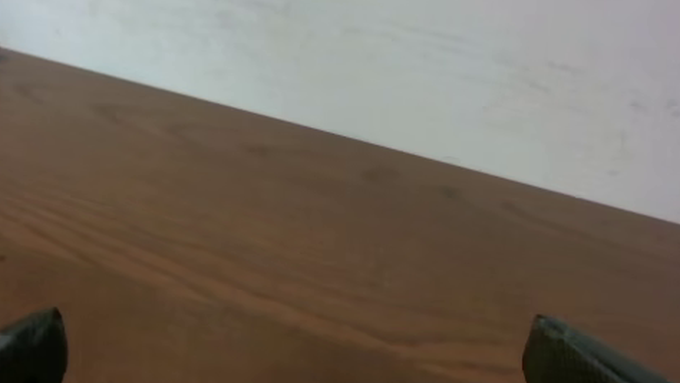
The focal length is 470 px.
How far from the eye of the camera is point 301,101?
23.47 inches

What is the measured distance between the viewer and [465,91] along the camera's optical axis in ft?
1.846

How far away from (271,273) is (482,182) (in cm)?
32.6

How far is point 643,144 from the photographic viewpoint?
565mm

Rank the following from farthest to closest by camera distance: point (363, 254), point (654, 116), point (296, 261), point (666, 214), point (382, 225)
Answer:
point (666, 214), point (654, 116), point (382, 225), point (363, 254), point (296, 261)

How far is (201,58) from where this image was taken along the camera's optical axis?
1.926 ft

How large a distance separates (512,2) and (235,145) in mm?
340

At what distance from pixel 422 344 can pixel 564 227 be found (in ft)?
0.924

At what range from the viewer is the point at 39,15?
588 millimetres

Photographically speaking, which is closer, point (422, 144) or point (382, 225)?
point (382, 225)

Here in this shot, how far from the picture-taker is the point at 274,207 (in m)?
0.438

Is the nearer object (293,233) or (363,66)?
(293,233)

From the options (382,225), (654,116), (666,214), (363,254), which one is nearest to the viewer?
(363,254)

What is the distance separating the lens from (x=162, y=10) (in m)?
0.564

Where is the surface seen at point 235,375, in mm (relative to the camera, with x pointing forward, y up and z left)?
(278, -111, 63)

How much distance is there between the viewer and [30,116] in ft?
1.565

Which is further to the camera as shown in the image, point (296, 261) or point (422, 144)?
point (422, 144)

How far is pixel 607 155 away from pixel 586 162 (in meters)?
0.023

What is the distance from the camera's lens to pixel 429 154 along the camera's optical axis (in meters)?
0.606

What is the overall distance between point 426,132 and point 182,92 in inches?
12.89

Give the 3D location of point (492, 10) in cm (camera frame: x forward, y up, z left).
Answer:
(51.8, 19.7, -16.5)

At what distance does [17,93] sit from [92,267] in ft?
1.084

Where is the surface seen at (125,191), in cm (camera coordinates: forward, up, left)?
(40.5, 0.0, 19.5)
